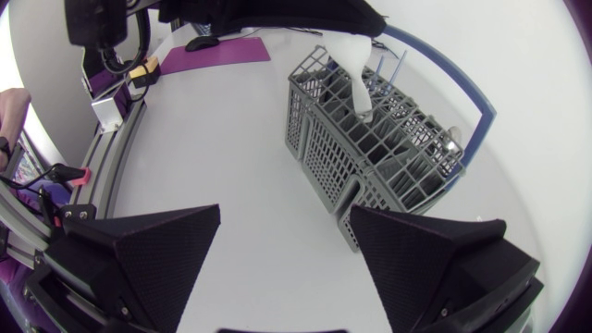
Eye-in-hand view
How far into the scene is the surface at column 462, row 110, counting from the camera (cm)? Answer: It's roughly 50.3 cm from the lens.
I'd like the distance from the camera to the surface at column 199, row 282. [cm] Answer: 19.4 cm, roughly.
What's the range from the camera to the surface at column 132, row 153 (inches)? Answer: I'd estimate 12.1 in.
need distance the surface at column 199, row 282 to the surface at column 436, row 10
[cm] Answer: Straight line: 95.6 cm.
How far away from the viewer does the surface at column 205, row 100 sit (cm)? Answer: It's 41.9 cm away.
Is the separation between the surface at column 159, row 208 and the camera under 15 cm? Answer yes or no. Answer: no
